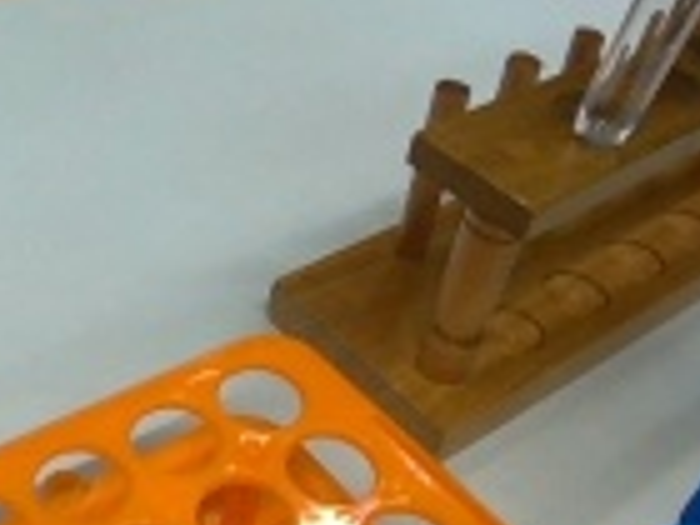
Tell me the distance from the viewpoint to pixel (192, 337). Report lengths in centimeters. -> 31.0 cm
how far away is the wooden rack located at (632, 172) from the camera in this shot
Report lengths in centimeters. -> 26.4 cm
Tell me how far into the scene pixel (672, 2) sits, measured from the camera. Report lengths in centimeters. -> 23.9 cm
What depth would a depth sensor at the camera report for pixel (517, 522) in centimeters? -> 28.5 cm
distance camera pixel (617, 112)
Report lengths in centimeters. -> 25.7 cm
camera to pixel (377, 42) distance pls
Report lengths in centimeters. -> 46.5 cm
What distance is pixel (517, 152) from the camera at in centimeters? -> 25.6 cm
